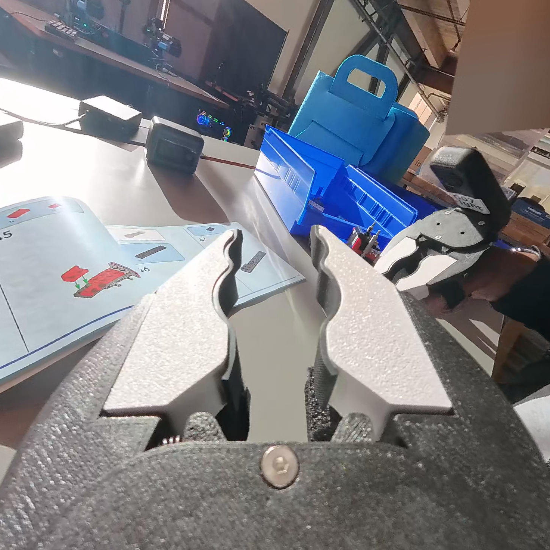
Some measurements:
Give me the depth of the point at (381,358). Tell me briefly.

Roughly 7.4 centimeters.

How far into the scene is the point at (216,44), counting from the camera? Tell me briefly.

That's 371.5 centimeters.

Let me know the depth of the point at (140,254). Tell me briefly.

Its depth is about 26.1 centimeters.

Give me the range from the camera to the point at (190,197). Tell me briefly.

41.7 centimeters from the camera.

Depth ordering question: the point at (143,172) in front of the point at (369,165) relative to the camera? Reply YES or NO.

YES

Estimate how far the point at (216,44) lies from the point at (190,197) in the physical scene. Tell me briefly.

439.4 centimeters

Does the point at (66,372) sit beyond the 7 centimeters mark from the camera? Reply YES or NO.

YES

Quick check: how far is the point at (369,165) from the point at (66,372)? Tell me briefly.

Looks like 79.3 centimeters.

